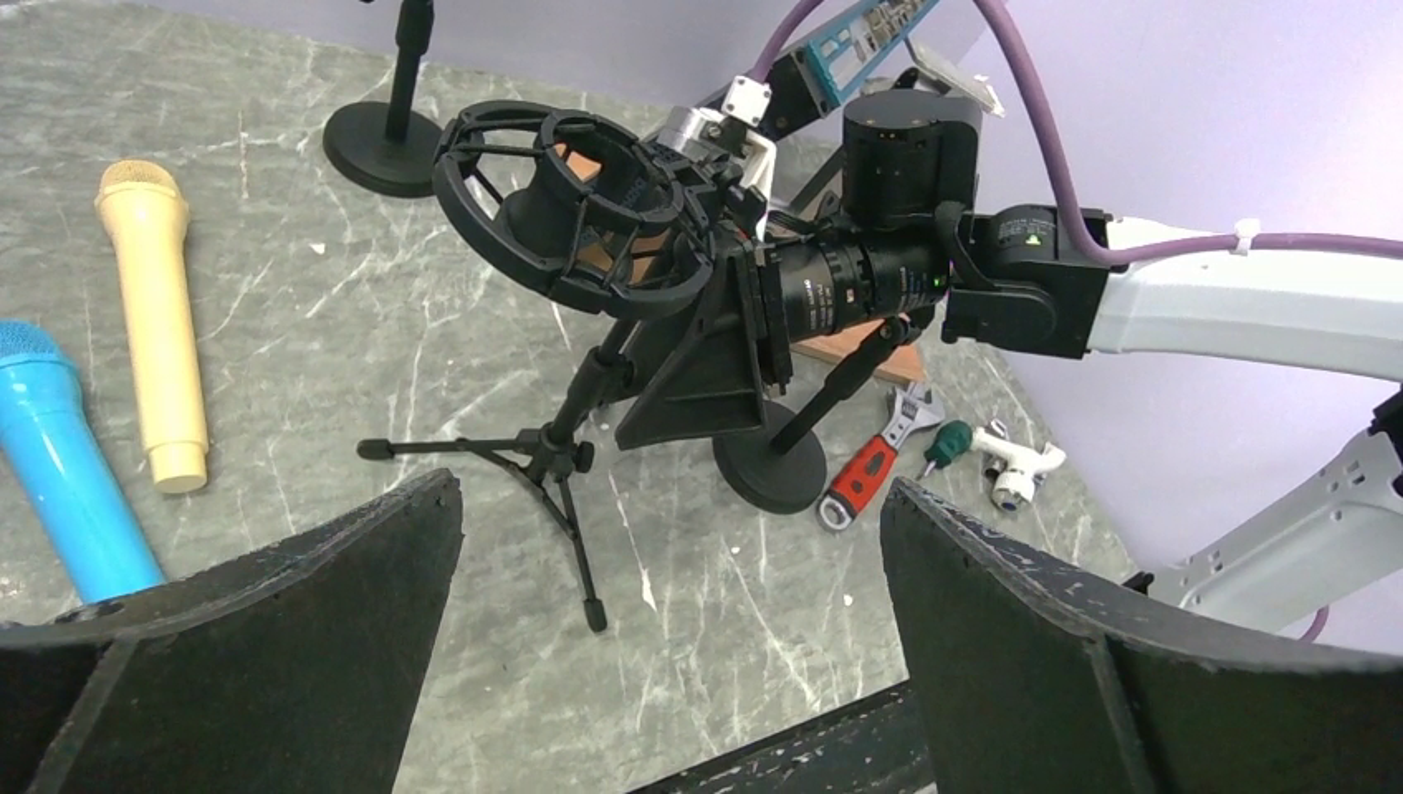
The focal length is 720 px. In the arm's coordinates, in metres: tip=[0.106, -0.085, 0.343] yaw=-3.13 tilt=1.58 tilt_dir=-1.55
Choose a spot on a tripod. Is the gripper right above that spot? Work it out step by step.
Tripod: pixel (548, 447)
Spot straight below the gripper: (410, 785)
Offset right in the picture ≈ 0.027 m
Offset up in the picture ≈ 0.192 m
Picture right, in the arm's axes = (cos(yaw), sin(yaw)) = (cos(-3.13), sin(-3.13)) = (-1.000, -0.012)
Picture up, in the arm's axes = (-sin(yaw), cos(yaw)) = (0.012, -1.000)
Move = offset right × picture right + offset up × picture up = 0.027 × (-1.000, -0.012) + 0.192 × (0.012, -1.000) = (-0.025, -0.192) m
Target = tip + move = (0.106, -0.085) + (-0.025, -0.192) = (0.081, -0.277) m
Length of the move = √((-0.025)² + (-0.192)²) = 0.194 m
Lined up (within 0.02 m)? 0.194 ≥ 0.02, so no
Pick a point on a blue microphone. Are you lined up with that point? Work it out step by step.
Blue microphone: pixel (65, 478)
Spot straight below the gripper: (410, 785)
Offset right in the picture ≈ -0.207 m
Offset up in the picture ≈ 0.113 m
Picture right, in the arm's axes = (cos(yaw), sin(yaw)) = (cos(-3.13), sin(-3.13)) = (-1.000, -0.012)
Picture up, in the arm's axes = (-sin(yaw), cos(yaw)) = (0.012, -1.000)
Move = offset right × picture right + offset up × picture up = -0.207 × (-1.000, -0.012) + 0.113 × (0.012, -1.000) = (0.208, -0.111) m
Target = tip + move = (0.106, -0.085) + (0.208, -0.111) = (0.314, -0.196) m
Length of the move = √(0.208² + (-0.111)²) = 0.236 m
Lined up (within 0.02 m)? 0.236 ≥ 0.02, so no
